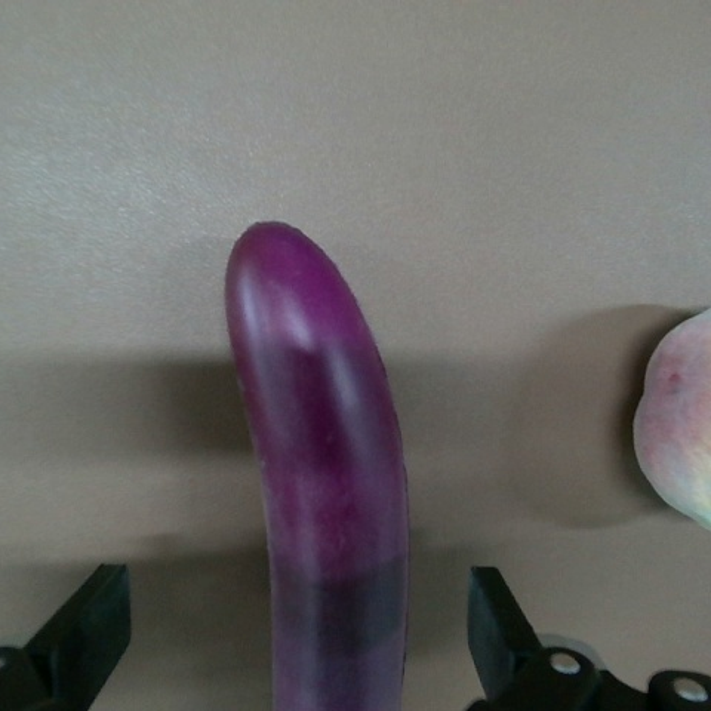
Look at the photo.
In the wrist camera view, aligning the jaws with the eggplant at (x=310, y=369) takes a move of 0.2 inches right and 2.4 inches up.
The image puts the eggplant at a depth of 5.6 inches.
